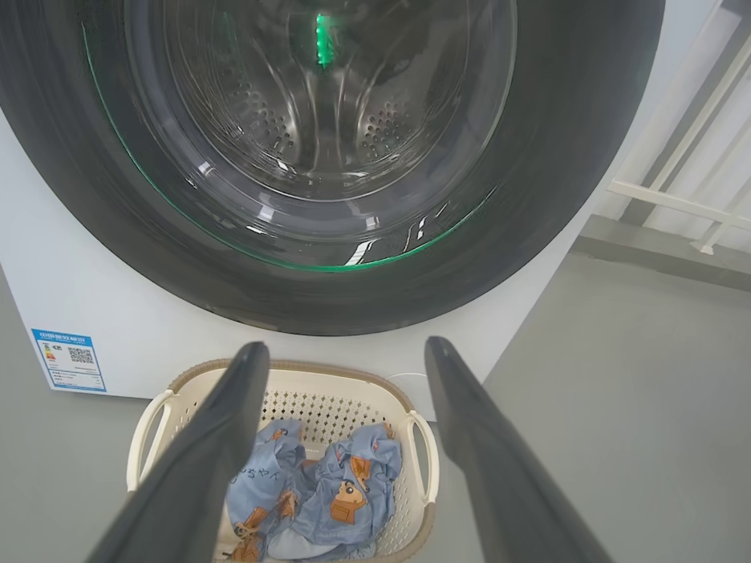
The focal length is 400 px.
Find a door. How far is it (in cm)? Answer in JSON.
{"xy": [558, 192], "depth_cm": 34.0}
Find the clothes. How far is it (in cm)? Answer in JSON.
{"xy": [326, 498], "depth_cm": 44.7}
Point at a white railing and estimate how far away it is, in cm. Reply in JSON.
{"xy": [727, 216], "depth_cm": 126.2}
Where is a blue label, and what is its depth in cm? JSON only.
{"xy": [70, 359], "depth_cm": 47.7}
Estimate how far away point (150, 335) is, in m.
0.461
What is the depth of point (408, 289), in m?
0.395
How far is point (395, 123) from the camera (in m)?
0.373
